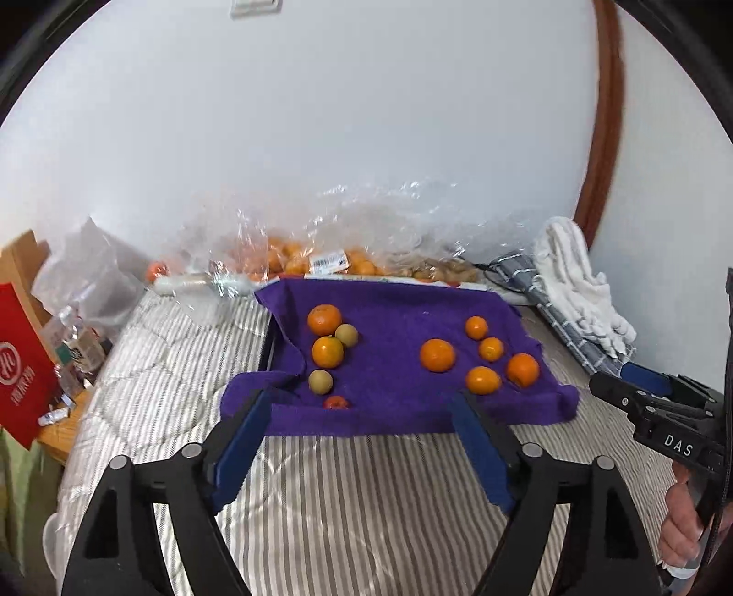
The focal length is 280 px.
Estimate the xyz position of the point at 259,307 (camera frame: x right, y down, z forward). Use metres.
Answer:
(-0.144, -0.013, 0.375)

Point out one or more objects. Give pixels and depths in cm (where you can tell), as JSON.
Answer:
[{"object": "small red fruit", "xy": [336, 402], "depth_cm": 24.6}, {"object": "purple towel", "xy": [389, 321], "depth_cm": 37.4}, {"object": "red bag", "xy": [19, 367]}]

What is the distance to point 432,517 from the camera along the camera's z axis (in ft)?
0.608

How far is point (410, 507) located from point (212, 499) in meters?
0.193

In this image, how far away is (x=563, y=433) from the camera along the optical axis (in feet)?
0.826

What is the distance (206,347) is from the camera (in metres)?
0.304

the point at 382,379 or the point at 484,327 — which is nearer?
the point at 382,379

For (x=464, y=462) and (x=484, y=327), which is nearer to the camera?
(x=464, y=462)

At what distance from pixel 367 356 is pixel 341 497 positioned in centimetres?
16.1

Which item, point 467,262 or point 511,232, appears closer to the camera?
point 511,232

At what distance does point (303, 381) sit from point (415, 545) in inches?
7.50

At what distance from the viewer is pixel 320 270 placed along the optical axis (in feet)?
1.401

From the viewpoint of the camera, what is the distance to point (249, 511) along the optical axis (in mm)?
172

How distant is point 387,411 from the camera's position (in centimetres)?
22.9

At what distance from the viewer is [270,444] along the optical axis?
0.743 ft

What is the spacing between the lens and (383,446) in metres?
0.240

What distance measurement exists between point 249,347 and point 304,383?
9.0cm

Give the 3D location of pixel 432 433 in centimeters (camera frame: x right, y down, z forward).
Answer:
(6.8, 11.4, 25.3)
